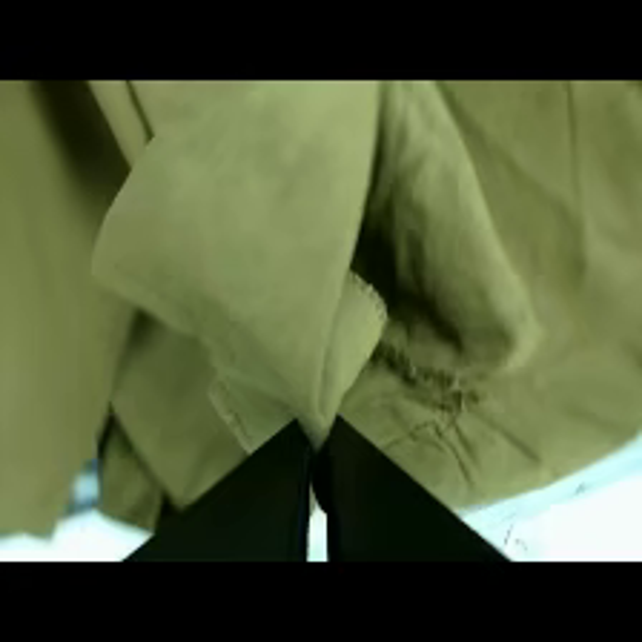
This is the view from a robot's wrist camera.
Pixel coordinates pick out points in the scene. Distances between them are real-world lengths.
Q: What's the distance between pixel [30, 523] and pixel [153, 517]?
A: 6.2 centimeters.
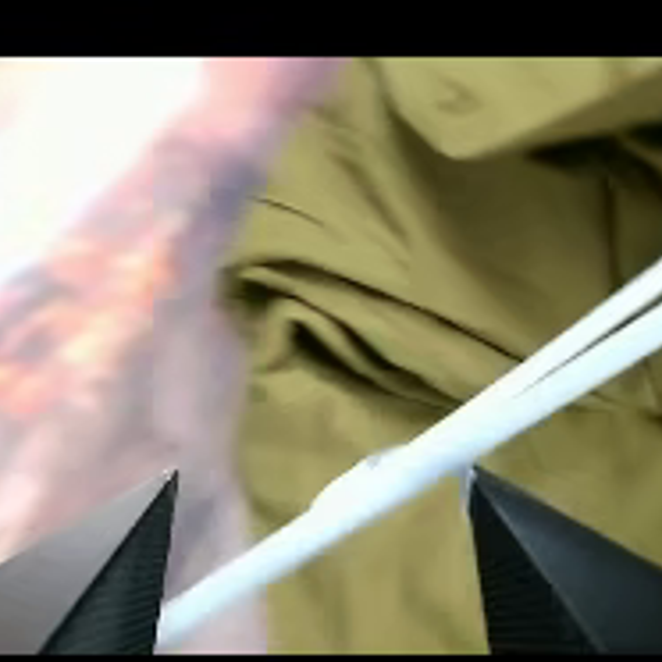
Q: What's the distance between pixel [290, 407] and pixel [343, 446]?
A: 3.1 centimeters.
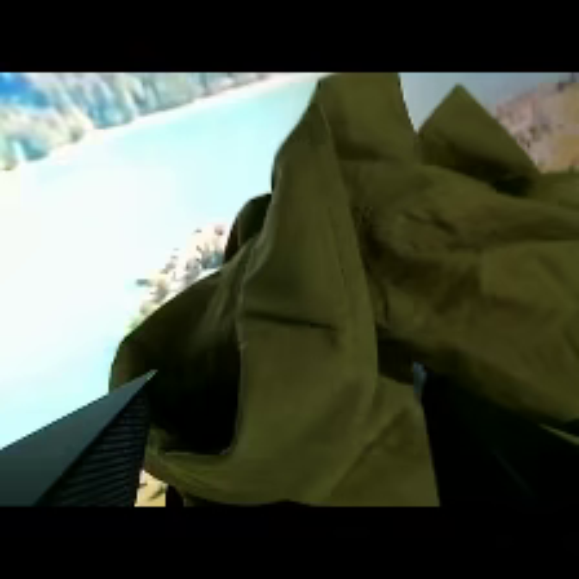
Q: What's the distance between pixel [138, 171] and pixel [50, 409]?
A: 10.7 centimeters.
